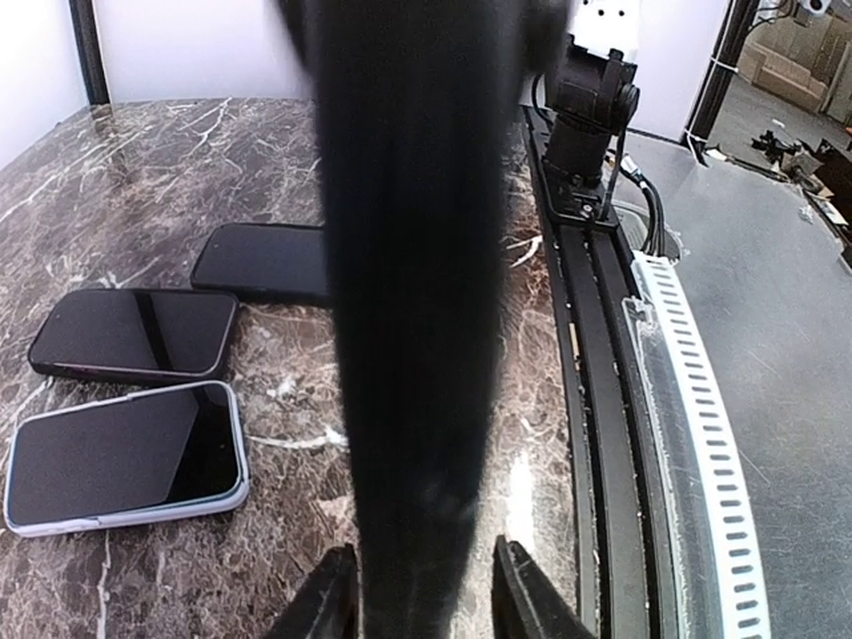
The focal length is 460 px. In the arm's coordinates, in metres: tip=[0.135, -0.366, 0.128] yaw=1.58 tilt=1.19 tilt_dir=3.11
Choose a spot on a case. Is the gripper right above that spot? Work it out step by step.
Case: at (241, 459)
Where the gripper would land: (399, 620)
Offset right in the image ≈ -0.081 m
Offset up in the image ≈ 0.072 m
Image right, in the arm's axes = (cos(yaw), sin(yaw)) = (cos(1.58), sin(1.58)) = (-0.009, 1.000)
Image up, in the arm's axes = (-sin(yaw), cos(yaw)) = (-1.000, -0.009)
Move = offset right × image right + offset up × image up = -0.081 × (-0.009, 1.000) + 0.072 × (-1.000, -0.009) = (-0.071, -0.082) m
New position = tip + move = (0.135, -0.366) + (-0.071, -0.082) = (0.064, -0.448) m
Length of the move = √((-0.071)² + (-0.082)²) = 0.108 m
Lined up (within 0.02 m)? 0.108 ≥ 0.02, so no
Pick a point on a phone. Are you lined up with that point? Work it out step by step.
Phone: at (273, 261)
Where the gripper would land: (399, 620)
Offset right in the image ≈ -0.094 m
Offset up in the image ≈ 0.224 m
Image right, in the arm's axes = (cos(yaw), sin(yaw)) = (cos(1.58), sin(1.58)) = (-0.009, 1.000)
Image up, in the arm's axes = (-sin(yaw), cos(yaw)) = (-1.000, -0.009)
Move = offset right × image right + offset up × image up = -0.094 × (-0.009, 1.000) + 0.224 × (-1.000, -0.009) = (-0.223, -0.096) m
New position = tip + move = (0.135, -0.366) + (-0.223, -0.096) = (-0.088, -0.462) m
Length of the move = √((-0.223)² + (-0.096)²) = 0.243 m
Lined up (within 0.02 m)? 0.243 ≥ 0.02, so no
